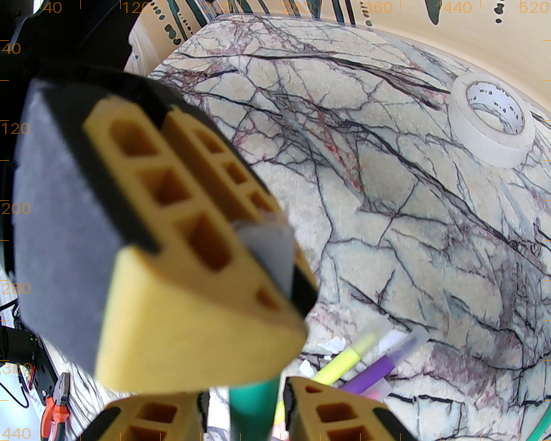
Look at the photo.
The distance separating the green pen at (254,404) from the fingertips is 1.6 cm.
